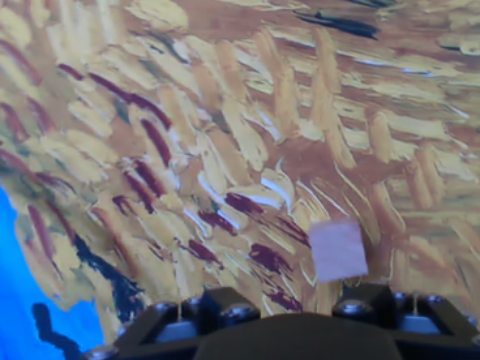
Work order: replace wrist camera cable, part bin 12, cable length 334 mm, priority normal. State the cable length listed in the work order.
The listed cable length is 334 mm.
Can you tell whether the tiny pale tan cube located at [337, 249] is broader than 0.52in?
Yes
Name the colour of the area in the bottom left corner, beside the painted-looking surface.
It is bright blue.
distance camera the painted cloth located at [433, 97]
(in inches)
~14.4in
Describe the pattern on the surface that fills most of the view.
Thick, streaky brushstrokes
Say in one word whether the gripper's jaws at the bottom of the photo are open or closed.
Open
